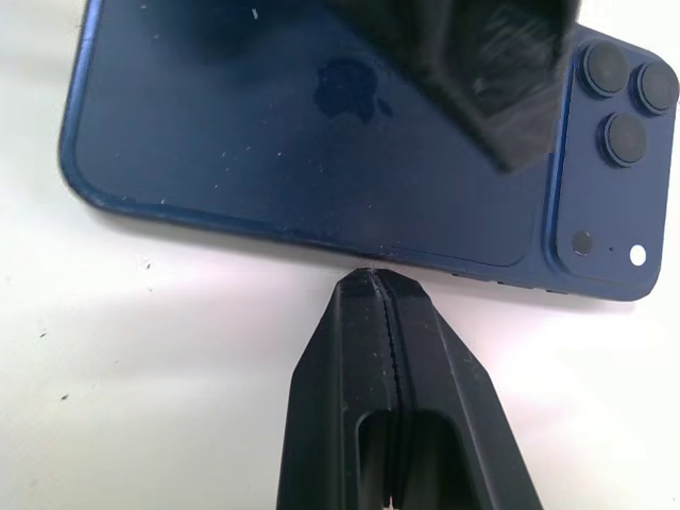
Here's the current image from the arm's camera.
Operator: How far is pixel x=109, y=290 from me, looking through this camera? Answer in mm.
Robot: 94 millimetres
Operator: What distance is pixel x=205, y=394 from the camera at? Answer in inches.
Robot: 3.8 inches
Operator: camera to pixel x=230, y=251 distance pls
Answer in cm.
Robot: 10.1 centimetres
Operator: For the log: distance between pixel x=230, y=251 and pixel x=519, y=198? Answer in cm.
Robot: 7.8 centimetres
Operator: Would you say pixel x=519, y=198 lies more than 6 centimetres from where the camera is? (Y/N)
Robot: Y
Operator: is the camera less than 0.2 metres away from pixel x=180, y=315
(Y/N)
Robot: Y
